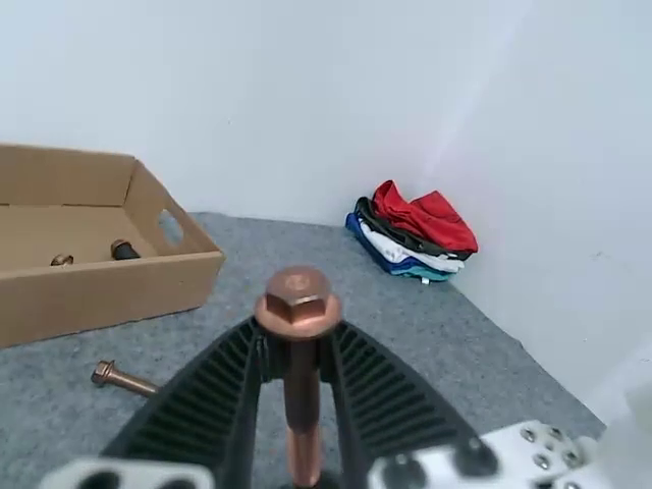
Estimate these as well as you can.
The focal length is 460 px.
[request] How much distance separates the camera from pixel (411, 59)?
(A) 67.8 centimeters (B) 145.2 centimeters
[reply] (A) 67.8 centimeters
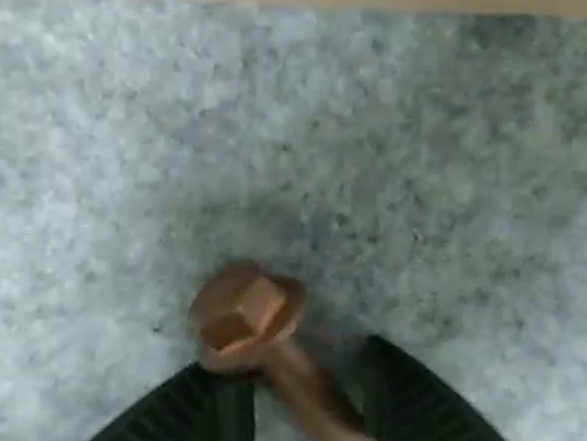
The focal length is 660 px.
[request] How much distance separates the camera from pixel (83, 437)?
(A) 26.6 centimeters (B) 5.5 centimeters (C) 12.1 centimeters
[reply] (C) 12.1 centimeters
